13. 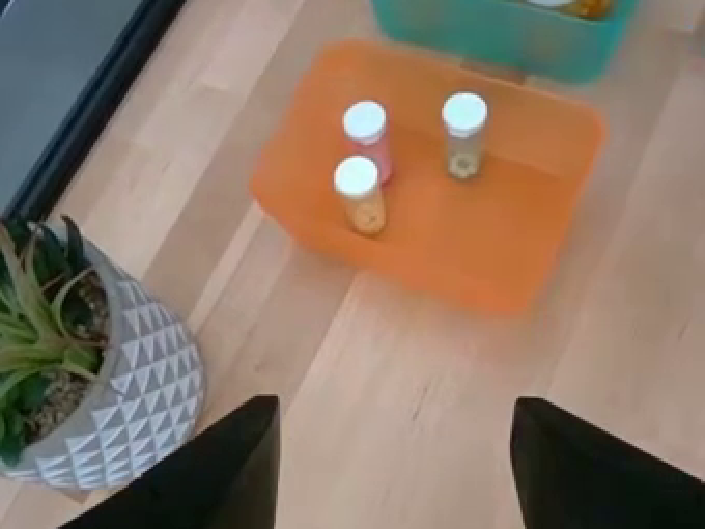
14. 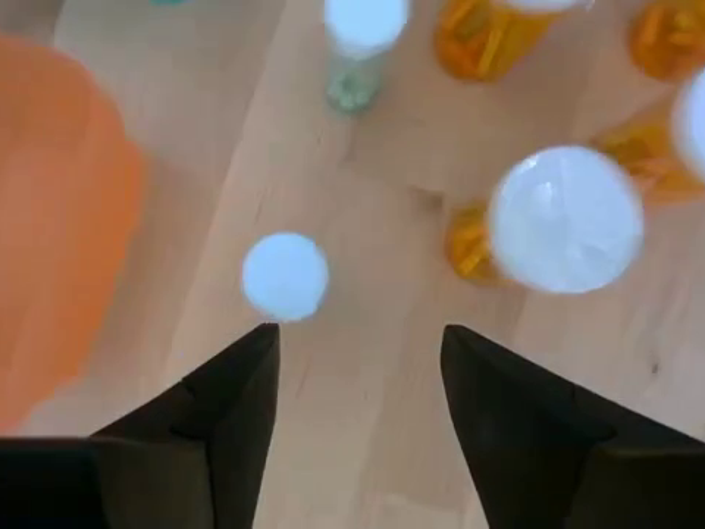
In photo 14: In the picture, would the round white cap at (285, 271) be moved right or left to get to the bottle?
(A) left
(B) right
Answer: (B) right
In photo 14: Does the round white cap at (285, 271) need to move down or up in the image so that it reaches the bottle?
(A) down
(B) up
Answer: (B) up
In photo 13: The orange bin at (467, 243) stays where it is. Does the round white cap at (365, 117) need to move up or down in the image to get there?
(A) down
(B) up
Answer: (A) down
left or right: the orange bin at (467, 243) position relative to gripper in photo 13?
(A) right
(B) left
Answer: (A) right
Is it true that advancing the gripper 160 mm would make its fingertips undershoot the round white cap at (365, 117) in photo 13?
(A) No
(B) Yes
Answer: (B) Yes
